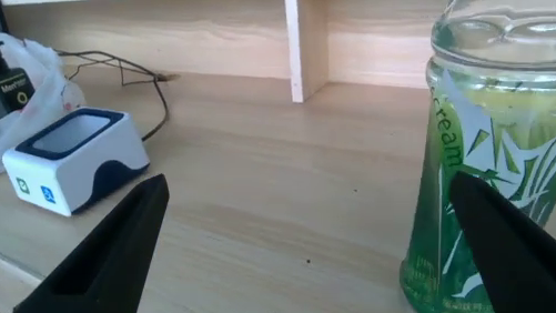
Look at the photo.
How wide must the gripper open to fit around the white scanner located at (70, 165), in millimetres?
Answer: 141 millimetres wide.
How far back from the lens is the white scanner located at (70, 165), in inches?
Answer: Roughly 13.6 inches from the viewpoint.
